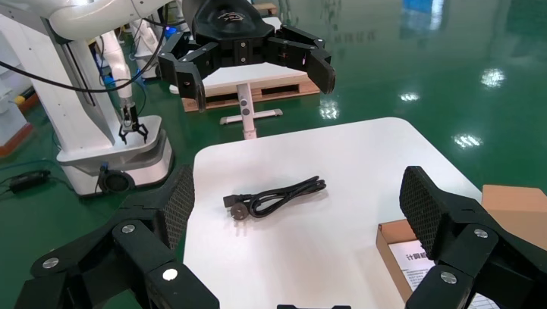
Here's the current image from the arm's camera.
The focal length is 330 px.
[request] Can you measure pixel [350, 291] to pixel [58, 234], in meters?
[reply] About 1.754 meters apart.
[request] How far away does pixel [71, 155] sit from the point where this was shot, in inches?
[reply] Its depth is about 67.3 inches.
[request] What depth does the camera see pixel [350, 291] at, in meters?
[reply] Its depth is about 0.509 meters.
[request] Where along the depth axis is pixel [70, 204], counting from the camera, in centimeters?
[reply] I'd say 192.5 centimeters.
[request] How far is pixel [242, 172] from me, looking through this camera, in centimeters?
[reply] Somewhere near 78.7 centimeters.
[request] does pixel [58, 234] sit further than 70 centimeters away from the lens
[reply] yes
